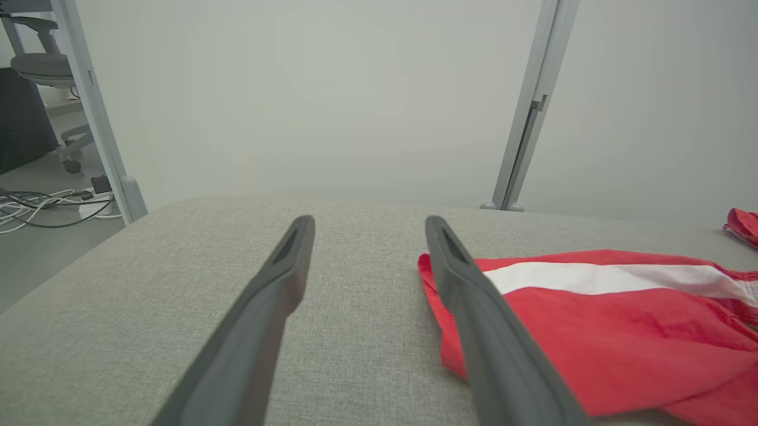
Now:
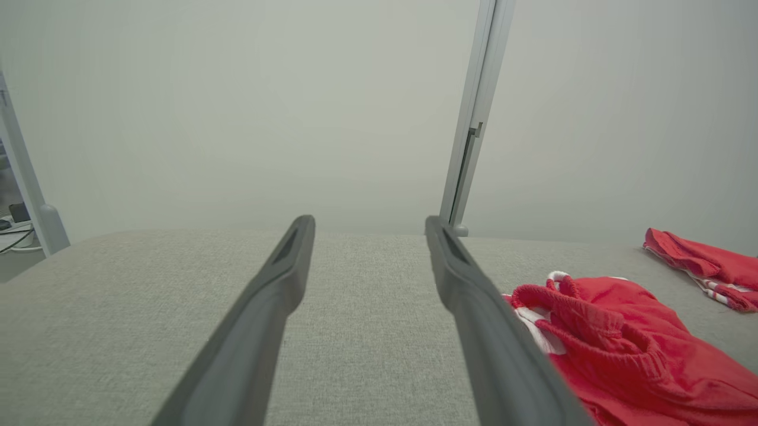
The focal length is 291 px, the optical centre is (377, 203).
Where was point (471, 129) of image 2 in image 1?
[534, 102]
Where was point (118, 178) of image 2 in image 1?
[190, 151]
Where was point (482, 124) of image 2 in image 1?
[546, 97]
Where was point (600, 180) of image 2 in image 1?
[673, 159]
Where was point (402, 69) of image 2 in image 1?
[464, 39]
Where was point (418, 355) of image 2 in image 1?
hidden
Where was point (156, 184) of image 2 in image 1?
[223, 157]
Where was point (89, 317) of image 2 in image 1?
[191, 264]
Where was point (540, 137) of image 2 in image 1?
[610, 111]
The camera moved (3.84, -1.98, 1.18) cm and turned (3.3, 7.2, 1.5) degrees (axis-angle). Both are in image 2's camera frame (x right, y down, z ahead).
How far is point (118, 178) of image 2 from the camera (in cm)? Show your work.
Match in image 1: (190, 151)
Lens distortion: too large to triangulate
Depth by eye ≈ 65.9 cm
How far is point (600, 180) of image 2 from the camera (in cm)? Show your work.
Match in image 1: (673, 159)
Lens distortion: too large to triangulate
Depth by eye ≈ 72.8 cm
